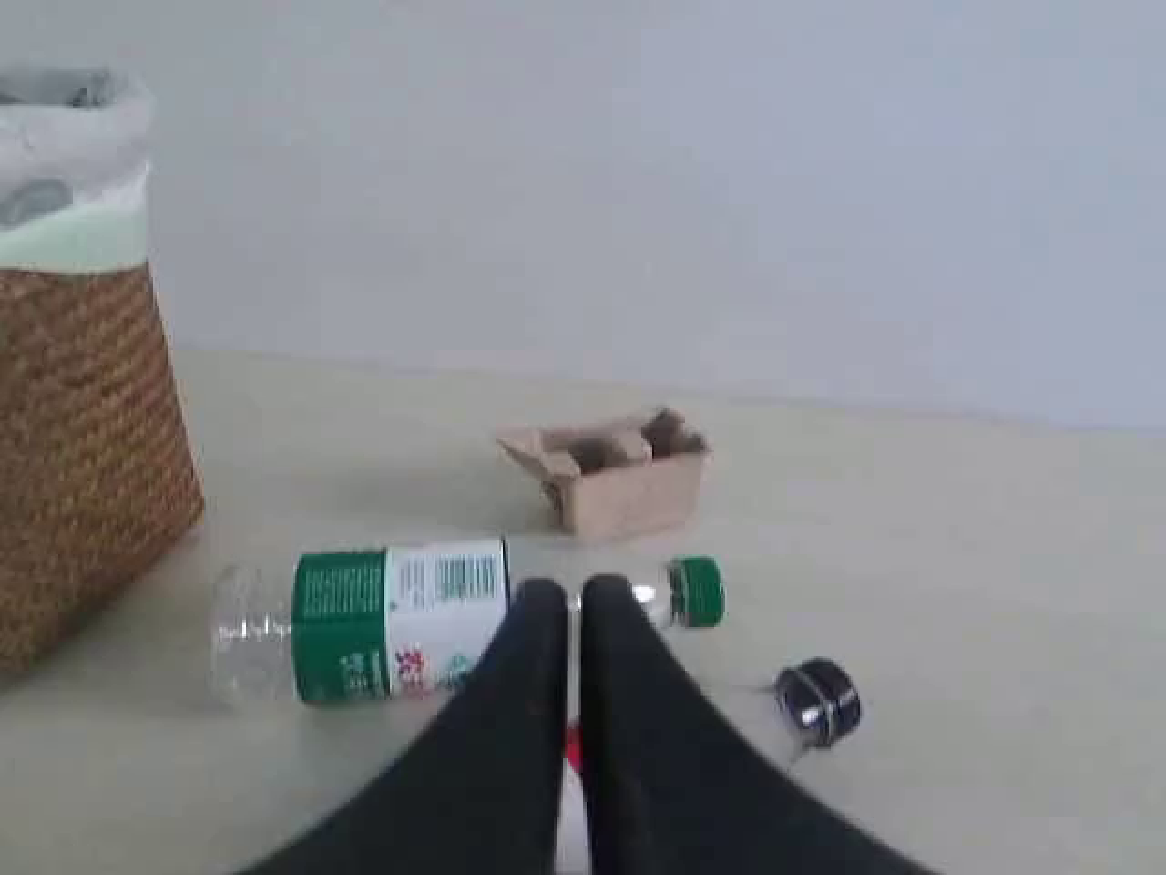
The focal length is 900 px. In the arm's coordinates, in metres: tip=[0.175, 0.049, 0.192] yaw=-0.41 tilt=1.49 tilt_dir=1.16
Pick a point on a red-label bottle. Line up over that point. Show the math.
Red-label bottle: pixel (815, 700)
Going straight down, the gripper lands: below the image
Error right in the image ≈ 0.094 m
Error up in the image ≈ 0.168 m
Image right, in the arm's axes = (cos(yaw), sin(yaw)) = (cos(-0.41), sin(-0.41)) = (0.917, -0.399)
Image up, in the arm's axes = (-sin(yaw), cos(yaw)) = (0.399, 0.917)
Move = error right × image right + error up × image up = 0.094 × (0.917, -0.399) + 0.168 × (0.399, 0.917) = (0.153, 0.117) m
Goal = tip + move = (0.175, 0.049) + (0.153, 0.117) = (0.328, 0.166) m
Distance to move = √(0.153² + 0.117²) = 0.193 m
Already lined up (within 0.02 m)? 0.193 ≥ 0.02, so no
